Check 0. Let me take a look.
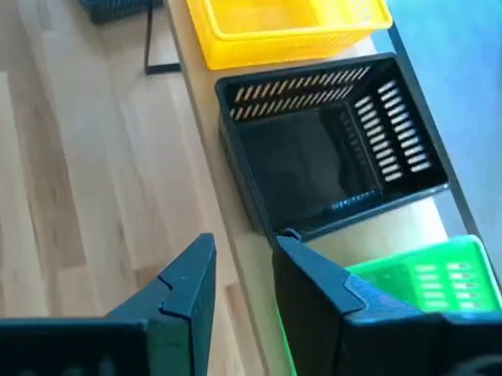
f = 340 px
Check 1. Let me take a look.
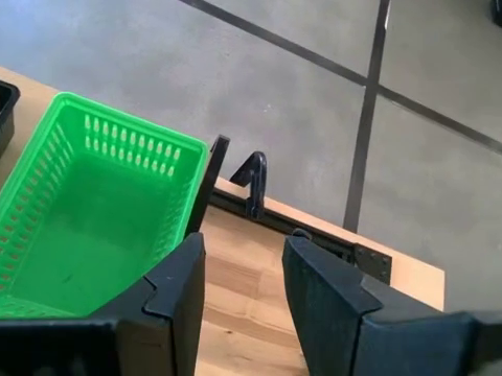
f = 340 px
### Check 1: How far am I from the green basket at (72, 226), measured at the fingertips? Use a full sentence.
The green basket at (72, 226) is located 19.2 centimetres from the end effector's fingertips.

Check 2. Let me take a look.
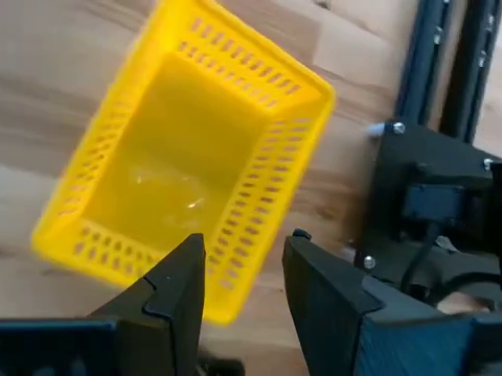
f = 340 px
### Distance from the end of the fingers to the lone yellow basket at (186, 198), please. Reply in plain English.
Distance from the fingertips to the lone yellow basket at (186, 198): 13.2 centimetres.

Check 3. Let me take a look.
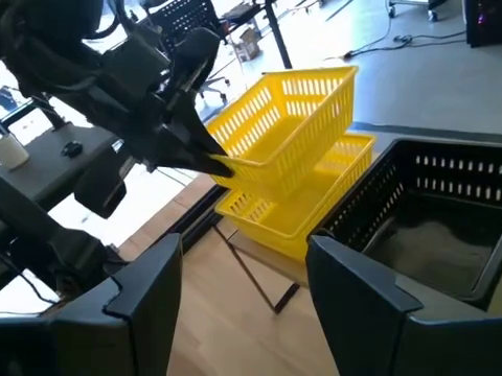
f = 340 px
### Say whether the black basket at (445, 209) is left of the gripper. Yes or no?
No.

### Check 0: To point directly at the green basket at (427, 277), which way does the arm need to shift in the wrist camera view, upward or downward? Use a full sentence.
To face the green basket at (427, 277) head-on, the arm should shift in its camera frame down.

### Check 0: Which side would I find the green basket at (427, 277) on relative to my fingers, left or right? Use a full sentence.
Compared with the jaws, the green basket at (427, 277) is off to the right.

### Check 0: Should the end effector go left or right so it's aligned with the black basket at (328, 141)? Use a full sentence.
Horizontally, the black basket at (328, 141) is offset from the gripper to the right.

